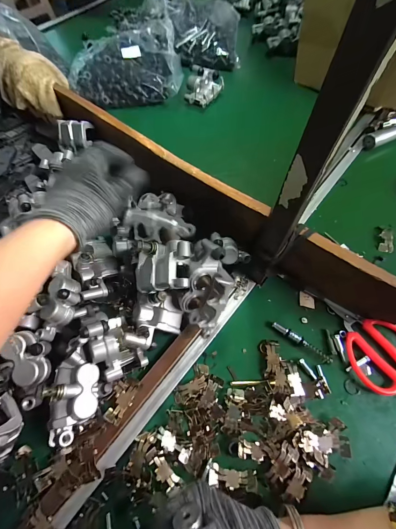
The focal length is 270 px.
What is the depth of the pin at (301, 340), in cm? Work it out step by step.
Edges: (271, 323), (332, 362)
Physical span: about 9.9 cm
Span in pixels = sqrt((332 - 271)^2 + (362 - 323)^2) = 72 px
Depth = focal length * physical span / span in pixels = 270 * 9.9 / 72 = 37.1 cm
